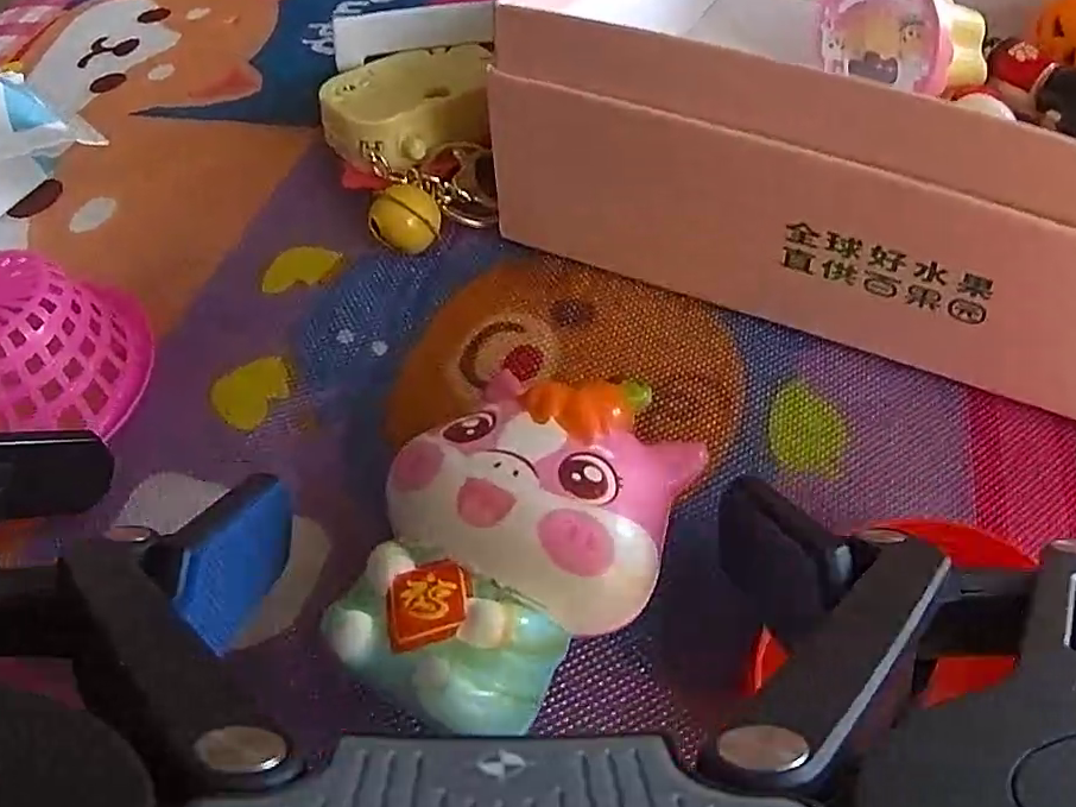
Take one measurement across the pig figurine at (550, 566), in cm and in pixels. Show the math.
Real span ≈ 4.4 cm
Edge pixels: (387, 493), (643, 608)
Apparent span = √((643 - 387)² + (608 - 493)²) = 281 px
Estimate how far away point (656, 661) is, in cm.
15.1
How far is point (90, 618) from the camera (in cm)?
7.4
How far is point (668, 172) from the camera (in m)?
0.198
